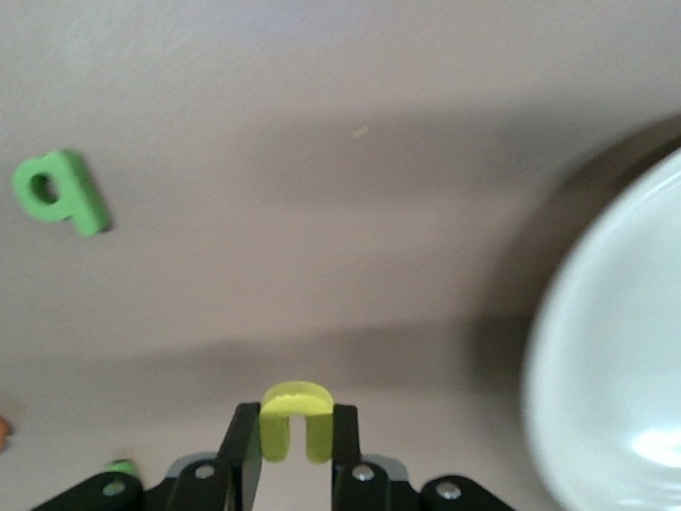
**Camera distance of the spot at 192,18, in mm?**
Somewhere near 168 mm.

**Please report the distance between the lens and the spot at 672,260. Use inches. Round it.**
It's about 8 in away.

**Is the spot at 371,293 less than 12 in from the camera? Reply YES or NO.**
YES

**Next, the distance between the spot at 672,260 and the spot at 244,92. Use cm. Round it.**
roughly 17 cm

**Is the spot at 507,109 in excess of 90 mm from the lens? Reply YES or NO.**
YES

